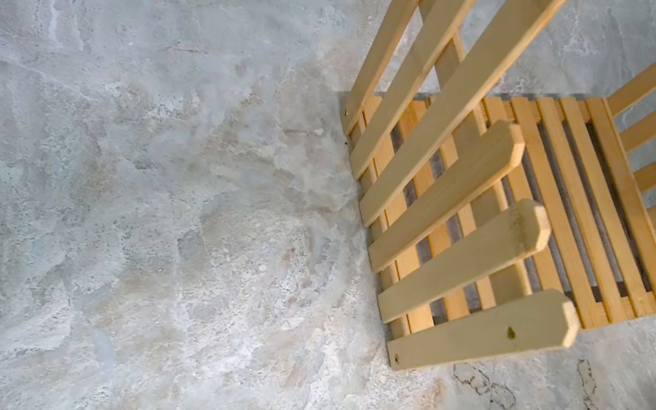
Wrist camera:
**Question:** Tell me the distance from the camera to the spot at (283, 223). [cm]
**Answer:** 31.7

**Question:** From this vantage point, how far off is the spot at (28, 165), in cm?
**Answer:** 28.8

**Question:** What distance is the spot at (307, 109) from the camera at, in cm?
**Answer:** 35.9

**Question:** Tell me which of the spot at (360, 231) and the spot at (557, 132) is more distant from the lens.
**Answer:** spot at (557, 132)

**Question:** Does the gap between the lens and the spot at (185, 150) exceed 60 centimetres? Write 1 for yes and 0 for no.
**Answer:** 0

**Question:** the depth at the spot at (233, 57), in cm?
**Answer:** 35.9

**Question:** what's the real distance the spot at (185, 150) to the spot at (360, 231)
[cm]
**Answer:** 14.5

